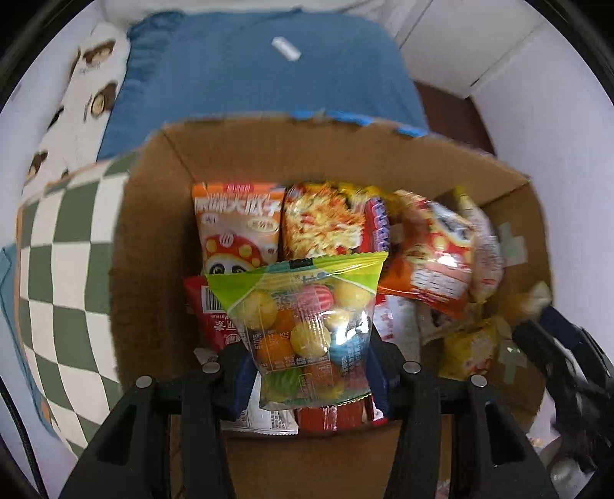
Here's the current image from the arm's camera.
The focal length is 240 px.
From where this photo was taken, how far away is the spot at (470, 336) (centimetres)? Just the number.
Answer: 17.1
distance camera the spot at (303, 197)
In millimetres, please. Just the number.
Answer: 179
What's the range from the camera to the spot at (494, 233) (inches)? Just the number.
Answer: 7.7
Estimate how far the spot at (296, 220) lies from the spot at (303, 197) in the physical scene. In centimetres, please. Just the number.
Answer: 2.1
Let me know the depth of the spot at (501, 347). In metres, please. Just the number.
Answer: 0.181
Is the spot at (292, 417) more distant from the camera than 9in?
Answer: No.
